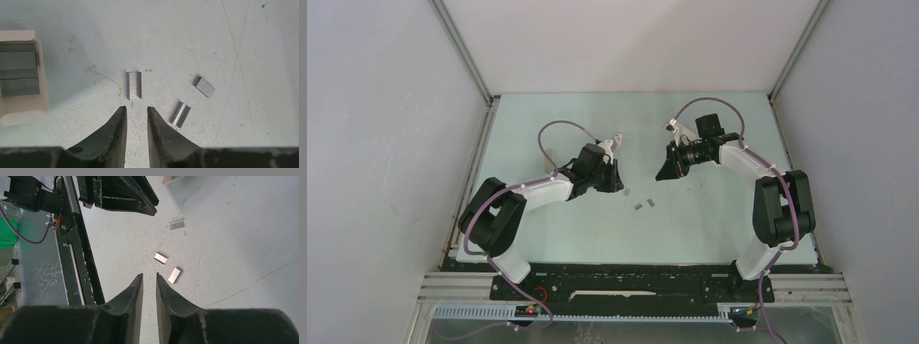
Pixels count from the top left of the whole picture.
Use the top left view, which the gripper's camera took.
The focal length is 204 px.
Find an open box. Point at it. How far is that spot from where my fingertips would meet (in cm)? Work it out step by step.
Where the fingertips would meet: pixel (136, 111), depth ~ 14.9 cm
Open box: pixel (18, 110), depth ~ 14.2 cm
Forward = object depth - fingertip depth = 14.2 - 14.9 = -0.7 cm
Right of the fingertips ~ -8.3 cm
Down from the fingertips ~ -0.1 cm
Straight-line distance = sqrt(forward**2 + right**2 + down**2) = sqrt((-0.7)**2 + (-8.3)**2 + (-0.1)**2) = 8.3 cm
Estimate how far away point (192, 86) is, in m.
0.229
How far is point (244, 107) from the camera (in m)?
0.272
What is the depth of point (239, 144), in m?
0.277
